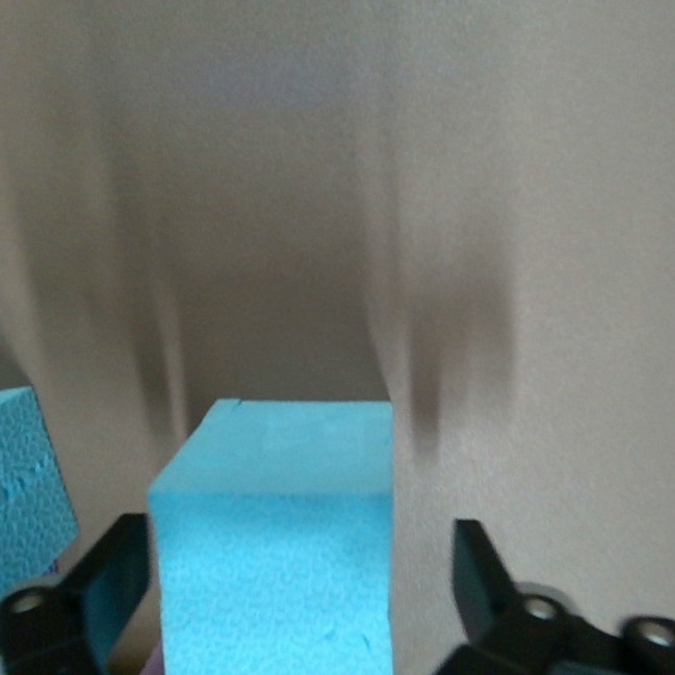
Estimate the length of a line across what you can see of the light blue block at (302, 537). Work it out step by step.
Physical size: about 5.3 cm
Opposite edges: (156, 537), (390, 537)
Size in the image = 390 - 156 = 234 px
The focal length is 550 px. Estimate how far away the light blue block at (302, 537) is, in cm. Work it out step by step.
Depth = focal length * physical size / size in the image = 550 * 5.3 / 234 = 12.5 cm
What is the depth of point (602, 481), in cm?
18.2
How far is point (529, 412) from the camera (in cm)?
17.8
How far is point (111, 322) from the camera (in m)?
0.181
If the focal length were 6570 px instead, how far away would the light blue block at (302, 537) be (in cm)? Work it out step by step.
Depth = focal length * physical size / size in the image = 6570 * 5.3 / 234 = 148.8 cm
